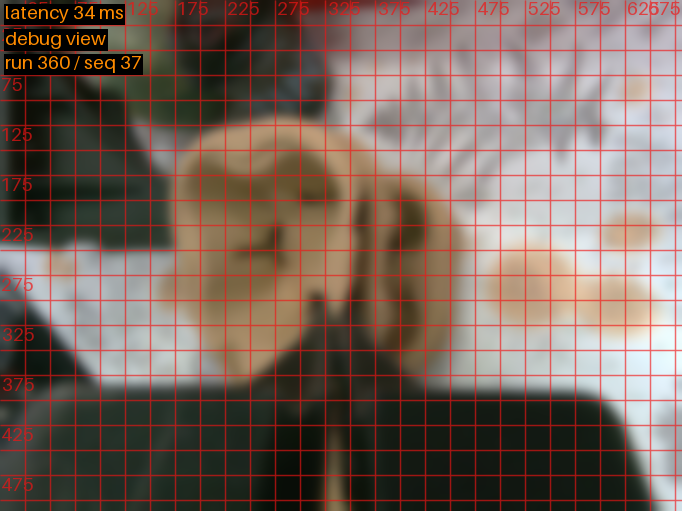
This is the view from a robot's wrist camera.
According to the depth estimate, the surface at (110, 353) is 391 mm from the camera.
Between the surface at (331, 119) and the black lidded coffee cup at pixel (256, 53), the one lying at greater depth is the surface at (331, 119).
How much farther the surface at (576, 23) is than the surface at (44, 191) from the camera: 72 mm.
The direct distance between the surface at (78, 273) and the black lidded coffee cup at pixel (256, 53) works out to 337 mm.
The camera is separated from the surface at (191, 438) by 31 mm.
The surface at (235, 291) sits 190 mm from the camera.
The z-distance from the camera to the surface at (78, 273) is 450 mm.
